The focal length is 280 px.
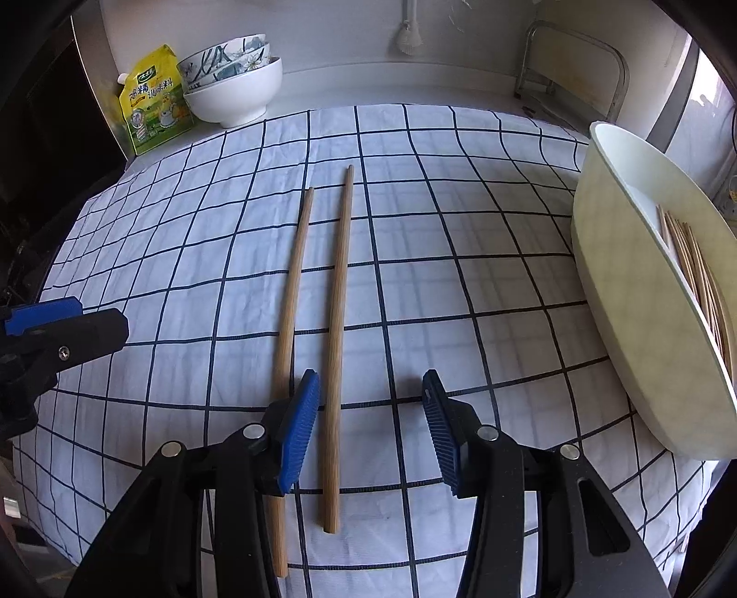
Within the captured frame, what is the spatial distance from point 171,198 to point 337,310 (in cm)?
22.2

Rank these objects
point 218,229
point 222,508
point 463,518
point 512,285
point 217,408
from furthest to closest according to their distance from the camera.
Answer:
point 218,229 → point 512,285 → point 217,408 → point 463,518 → point 222,508

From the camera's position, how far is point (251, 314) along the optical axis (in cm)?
14.7

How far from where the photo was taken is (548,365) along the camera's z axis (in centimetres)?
12.8

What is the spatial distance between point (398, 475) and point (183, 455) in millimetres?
87

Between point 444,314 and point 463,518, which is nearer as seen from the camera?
point 463,518

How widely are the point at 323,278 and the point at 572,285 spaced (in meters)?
0.159

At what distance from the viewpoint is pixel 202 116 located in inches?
9.65

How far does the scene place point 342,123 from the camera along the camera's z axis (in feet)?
0.745

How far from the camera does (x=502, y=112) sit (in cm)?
29.2

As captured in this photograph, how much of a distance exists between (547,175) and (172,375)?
1.108 feet

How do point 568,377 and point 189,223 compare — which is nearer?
point 568,377

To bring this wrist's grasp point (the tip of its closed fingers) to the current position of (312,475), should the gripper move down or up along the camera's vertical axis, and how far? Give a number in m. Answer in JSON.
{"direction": "down", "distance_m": 0.035}

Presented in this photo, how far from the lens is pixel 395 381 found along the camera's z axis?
129 mm

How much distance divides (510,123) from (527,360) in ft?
0.785

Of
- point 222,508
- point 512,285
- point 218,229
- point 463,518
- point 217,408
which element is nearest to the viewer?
point 222,508

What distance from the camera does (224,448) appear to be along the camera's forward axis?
0.066 metres

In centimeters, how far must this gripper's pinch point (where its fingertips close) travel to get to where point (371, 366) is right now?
1.2

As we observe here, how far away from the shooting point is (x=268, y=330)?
0.465 ft

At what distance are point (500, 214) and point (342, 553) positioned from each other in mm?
225

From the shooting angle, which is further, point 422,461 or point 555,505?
point 422,461

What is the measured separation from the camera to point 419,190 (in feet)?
0.632

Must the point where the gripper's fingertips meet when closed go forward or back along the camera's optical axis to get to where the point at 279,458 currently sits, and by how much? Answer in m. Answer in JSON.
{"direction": "back", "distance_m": 0.059}

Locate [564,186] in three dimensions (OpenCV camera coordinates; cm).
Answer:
(18.3, -12.0, 20.1)

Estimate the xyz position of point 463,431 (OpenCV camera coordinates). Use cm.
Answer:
(2.8, 3.6, 7.7)

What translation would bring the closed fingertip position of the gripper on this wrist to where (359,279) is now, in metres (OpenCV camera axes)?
(-0.007, -0.055, 0.027)

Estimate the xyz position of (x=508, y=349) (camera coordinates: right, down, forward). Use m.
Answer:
(0.072, 0.019, 0.133)
